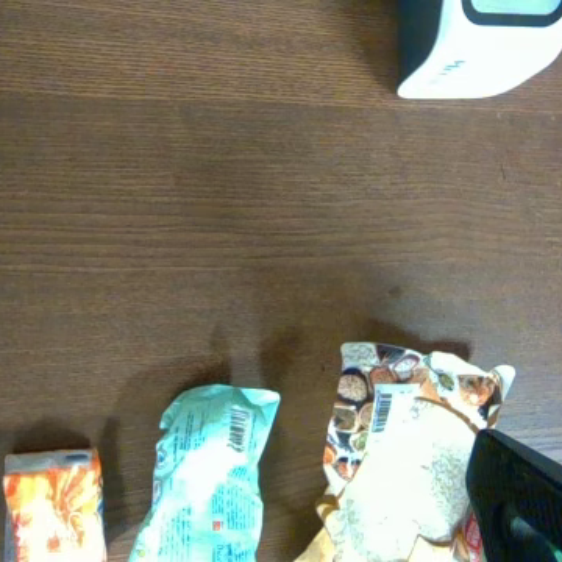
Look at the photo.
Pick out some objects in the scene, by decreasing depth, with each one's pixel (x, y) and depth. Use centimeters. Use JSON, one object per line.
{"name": "brown patterned snack bag", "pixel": [403, 426], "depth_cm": 33.0}
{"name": "light blue plastic packet", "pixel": [206, 505], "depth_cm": 28.9}
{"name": "orange snack packet", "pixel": [53, 500], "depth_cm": 27.6}

